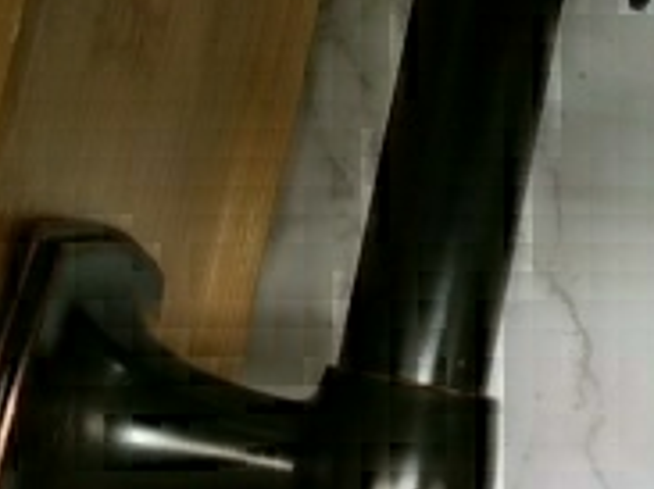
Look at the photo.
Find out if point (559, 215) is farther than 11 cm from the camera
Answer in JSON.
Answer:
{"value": true}
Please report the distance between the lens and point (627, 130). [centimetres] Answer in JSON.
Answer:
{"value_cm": 26.5}
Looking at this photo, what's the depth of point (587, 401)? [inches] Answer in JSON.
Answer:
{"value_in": 10.3}
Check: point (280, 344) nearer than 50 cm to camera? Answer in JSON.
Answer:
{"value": true}
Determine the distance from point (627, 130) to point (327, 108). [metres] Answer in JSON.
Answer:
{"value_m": 0.078}
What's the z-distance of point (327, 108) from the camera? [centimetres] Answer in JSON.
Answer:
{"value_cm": 28.8}
